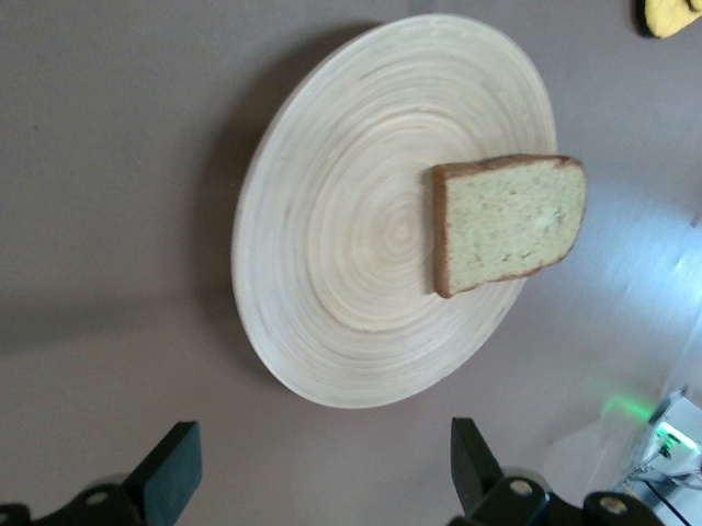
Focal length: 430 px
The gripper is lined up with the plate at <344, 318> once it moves 0.2 cm to the right and 0.6 cm up.
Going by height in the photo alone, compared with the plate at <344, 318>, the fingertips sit lower.
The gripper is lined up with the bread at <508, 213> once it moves 14.0 cm to the right and 9.1 cm up.
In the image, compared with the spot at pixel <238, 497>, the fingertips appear higher.
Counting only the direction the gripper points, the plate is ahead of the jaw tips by 17.8 cm.
